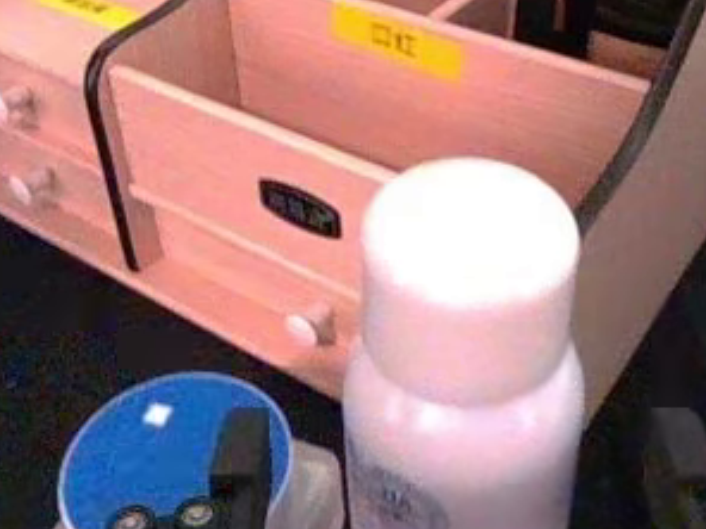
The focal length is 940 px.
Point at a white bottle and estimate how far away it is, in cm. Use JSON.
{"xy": [461, 391], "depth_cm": 14.5}
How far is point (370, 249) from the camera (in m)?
0.146
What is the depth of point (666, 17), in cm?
26.5
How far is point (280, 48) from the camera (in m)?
0.330
